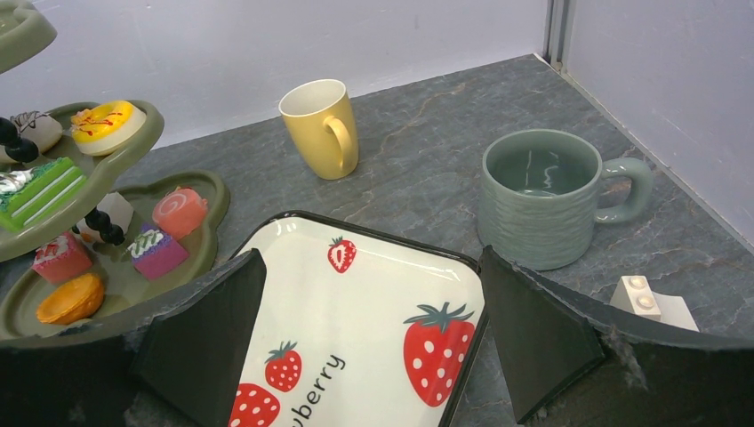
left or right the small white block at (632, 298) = Right
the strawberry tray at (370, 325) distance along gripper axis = 5.4 centimeters
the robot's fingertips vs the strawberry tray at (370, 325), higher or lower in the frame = Higher
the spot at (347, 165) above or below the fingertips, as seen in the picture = Above
